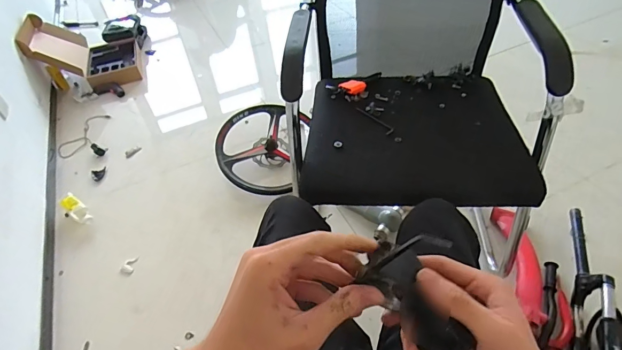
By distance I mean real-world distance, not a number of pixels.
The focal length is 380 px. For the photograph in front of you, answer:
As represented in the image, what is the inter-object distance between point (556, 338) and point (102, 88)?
2.070 m

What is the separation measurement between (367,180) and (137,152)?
115.9 centimetres

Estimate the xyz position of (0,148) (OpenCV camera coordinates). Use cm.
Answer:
(-100.4, -8.6, 124.3)

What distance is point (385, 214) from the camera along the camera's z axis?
1220 mm

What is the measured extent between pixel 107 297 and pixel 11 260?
26.6 centimetres

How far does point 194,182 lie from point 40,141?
25.10 inches

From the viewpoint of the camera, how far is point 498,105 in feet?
2.960

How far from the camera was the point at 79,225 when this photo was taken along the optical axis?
4.341 ft

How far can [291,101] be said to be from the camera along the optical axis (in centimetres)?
74.8

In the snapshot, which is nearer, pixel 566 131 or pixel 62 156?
pixel 566 131

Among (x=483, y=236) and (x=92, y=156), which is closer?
(x=483, y=236)

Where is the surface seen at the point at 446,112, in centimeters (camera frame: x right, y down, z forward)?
(31.8, -14.7, 89.9)

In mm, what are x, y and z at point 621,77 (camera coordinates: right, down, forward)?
(1274, -400, 1576)

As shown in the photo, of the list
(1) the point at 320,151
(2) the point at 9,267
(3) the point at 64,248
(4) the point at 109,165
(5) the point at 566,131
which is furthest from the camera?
(4) the point at 109,165

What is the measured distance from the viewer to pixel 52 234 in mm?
1283

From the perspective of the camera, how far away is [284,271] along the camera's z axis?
25.7 centimetres

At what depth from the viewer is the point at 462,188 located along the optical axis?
0.782 m

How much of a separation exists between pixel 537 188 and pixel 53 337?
1249 mm

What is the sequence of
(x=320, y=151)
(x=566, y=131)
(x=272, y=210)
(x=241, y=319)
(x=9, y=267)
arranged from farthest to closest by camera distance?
(x=566, y=131)
(x=9, y=267)
(x=320, y=151)
(x=272, y=210)
(x=241, y=319)

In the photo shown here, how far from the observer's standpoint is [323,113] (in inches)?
37.17

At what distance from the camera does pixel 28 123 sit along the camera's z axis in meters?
1.467

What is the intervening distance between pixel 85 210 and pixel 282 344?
4.323 ft

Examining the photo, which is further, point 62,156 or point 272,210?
point 62,156
